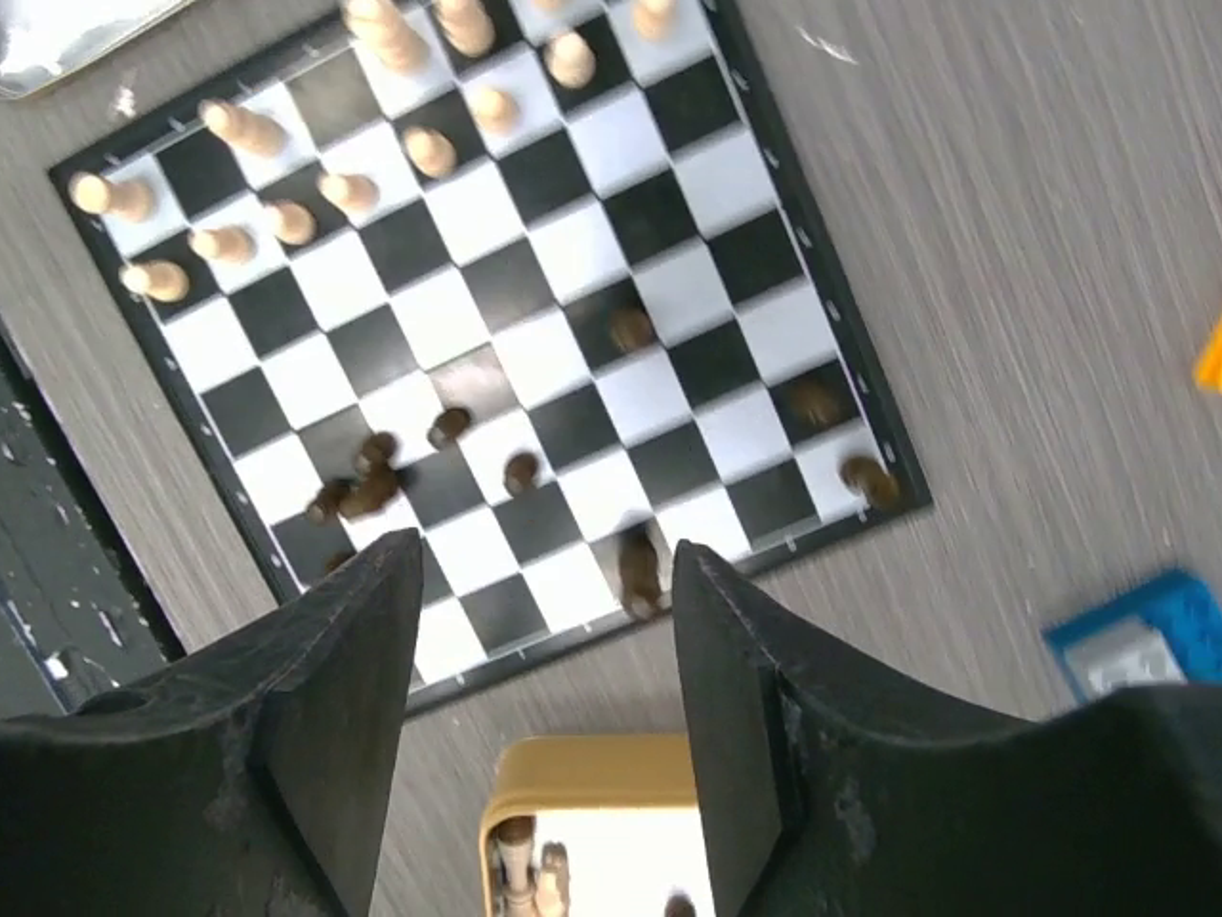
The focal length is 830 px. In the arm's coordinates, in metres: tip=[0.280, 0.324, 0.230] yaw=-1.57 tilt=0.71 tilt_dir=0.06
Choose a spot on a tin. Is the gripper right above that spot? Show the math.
Tin: pixel (587, 782)
Where the gripper would land: (574, 421)
Offset right in the picture ≈ 0.008 m
Offset up in the picture ≈ -0.155 m
Picture right, in the arm's axes = (cos(yaw), sin(yaw)) = (cos(-1.57), sin(-1.57)) = (0.001, -1.000)
Picture up, in the arm's axes = (-sin(yaw), cos(yaw)) = (1.000, 0.001)
Move = offset right × picture right + offset up × picture up = 0.008 × (0.001, -1.000) + (-0.155) × (1.000, 0.001) = (-0.155, -0.008) m
Goal = tip + move = (0.280, 0.324) + (-0.155, -0.008) = (0.125, 0.316) m
Distance to move = √((-0.155)² + (-0.008)²) = 0.155 m
Lined up (within 0.02 m)? 0.155 ≥ 0.02, so no
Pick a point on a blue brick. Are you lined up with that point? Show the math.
Blue brick: pixel (1148, 639)
Where the gripper would land: (574, 421)
Offset right in the picture ≈ 0.234 m
Offset up in the picture ≈ -0.083 m
Picture right, in the arm's axes = (cos(yaw), sin(yaw)) = (cos(-1.57), sin(-1.57)) = (0.001, -1.000)
Picture up, in the arm's axes = (-sin(yaw), cos(yaw)) = (1.000, 0.001)
Move = offset right × picture right + offset up × picture up = 0.234 × (0.001, -1.000) + (-0.083) × (1.000, 0.001) = (-0.083, -0.234) m
Goal = tip + move = (0.280, 0.324) + (-0.083, -0.234) = (0.197, 0.090) m
Distance to move = √((-0.083)² + (-0.234)²) = 0.248 m
Lined up (within 0.02 m)? 0.248 ≥ 0.02, so no
